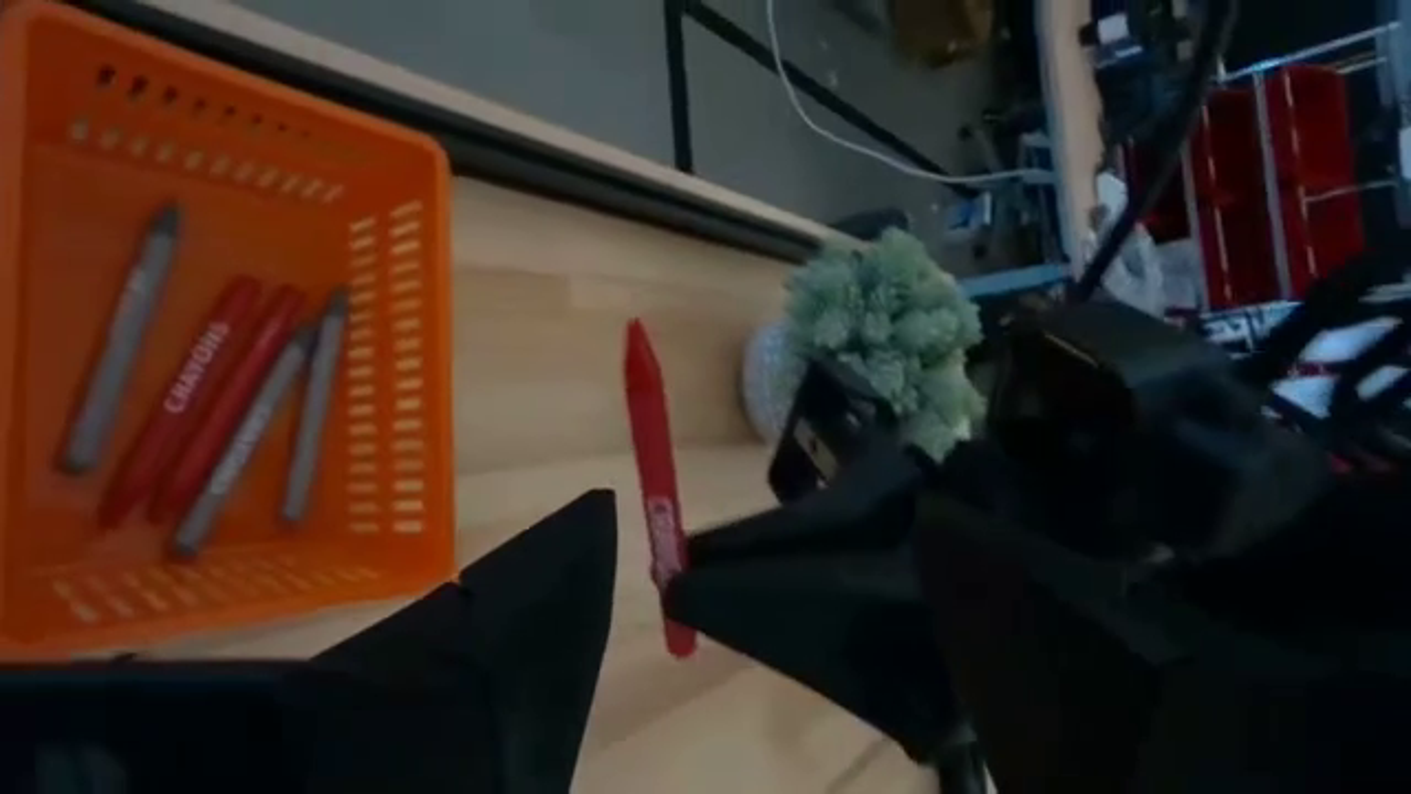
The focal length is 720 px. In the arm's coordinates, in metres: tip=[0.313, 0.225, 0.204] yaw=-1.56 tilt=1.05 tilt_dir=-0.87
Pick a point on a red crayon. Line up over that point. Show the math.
Red crayon: pixel (649, 453)
Spot straight below the gripper: (240, 553)
Offset right in the picture ≈ 0.008 m
Offset up in the picture ≈ 0.016 m
Picture right, in the arm's axes = (cos(yaw), sin(yaw)) = (cos(-1.56), sin(-1.56)) = (0.011, -1.000)
Picture up, in the arm's axes = (-sin(yaw), cos(yaw)) = (1.000, 0.011)
Move = offset right × picture right + offset up × picture up = 0.008 × (0.011, -1.000) + 0.016 × (1.000, 0.011) = (0.016, -0.008) m
Goal = tip + move = (0.313, 0.225) + (0.016, -0.008) = (0.329, 0.217) m
Length of the move = √(0.016² + (-0.008)²) = 0.018 m
Lined up before moving (within 0.02 m)? 0.018 < 0.02, so yes
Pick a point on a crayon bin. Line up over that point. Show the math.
Crayon bin: pixel (65, 585)
Spot straight below the gripper: (240, 553)
Offset right in the picture ≈ -0.042 m
Offset up in the picture ≈ -0.010 m
Picture right, in the arm's axes = (cos(yaw), sin(yaw)) = (cos(-1.56), sin(-1.56)) = (0.011, -1.000)
Picture up, in the arm's axes = (-sin(yaw), cos(yaw)) = (1.000, 0.011)
Move = offset right × picture right + offset up × picture up = -0.042 × (0.011, -1.000) + (-0.010) × (1.000, 0.011) = (-0.010, 0.042) m
Goal = tip + move = (0.313, 0.225) + (-0.010, 0.042) = (0.303, 0.267) m
Length of the move = √((-0.010)² + 0.042²) = 0.043 m
Lined up before moving (within 0.02 m)? 0.043 ≥ 0.02, so no
